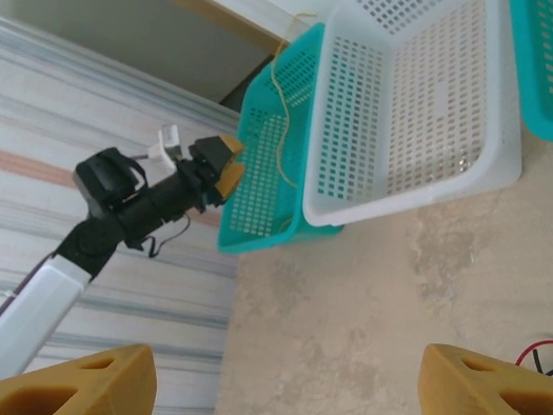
Q: depth of the surface at (247, 262)
Use inches. Return JSON.
A: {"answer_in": 34.3}
Q: Could you check which is nearer to the camera, the surface at (84, 71) or the surface at (40, 275)? Return JSON.
A: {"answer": "surface at (40, 275)"}
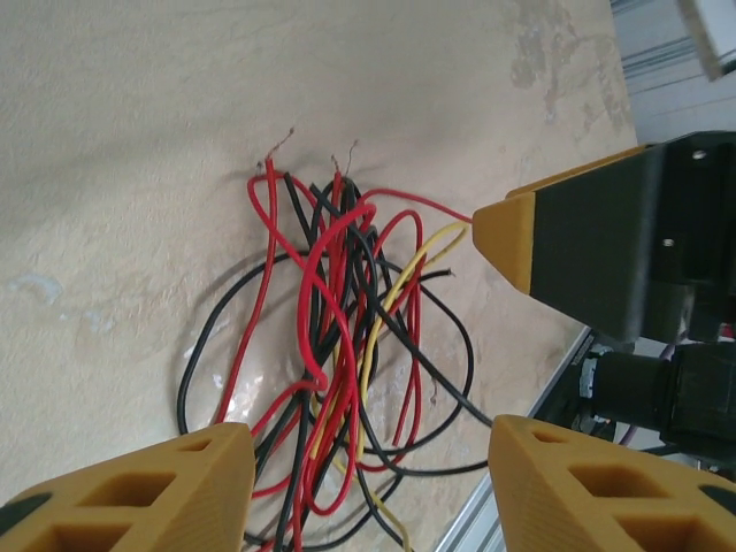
Q: depth of the surface at (181, 374)
Use inches. Return JSON.
A: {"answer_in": 7.4}
Q: Could you check which is nearer to the camera, the surface at (211, 265) or the surface at (319, 168)? Return JSON.
A: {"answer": "surface at (211, 265)"}
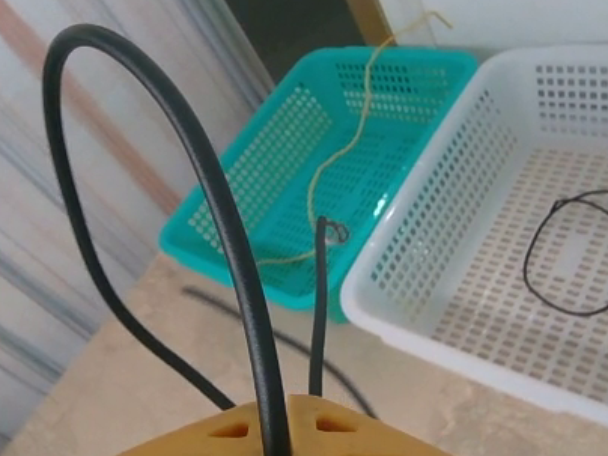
Q: depth of the surface at (304, 169)
Use inches. Return JSON.
A: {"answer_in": 32.0}
Q: Could you check which is nearer to the camera, the surface at (524, 194) or the surface at (155, 265)? Return JSON.
A: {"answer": "surface at (524, 194)"}
